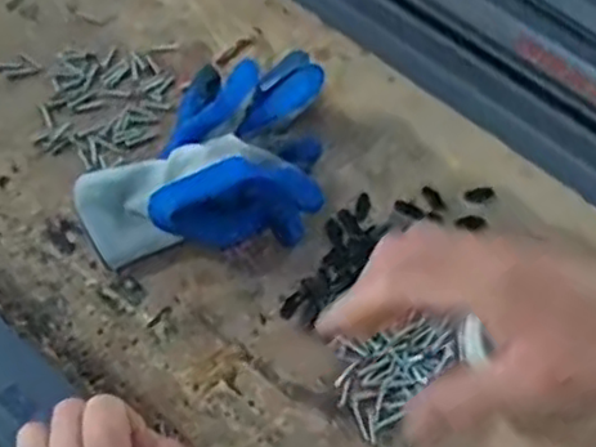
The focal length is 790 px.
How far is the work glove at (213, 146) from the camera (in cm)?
57.6
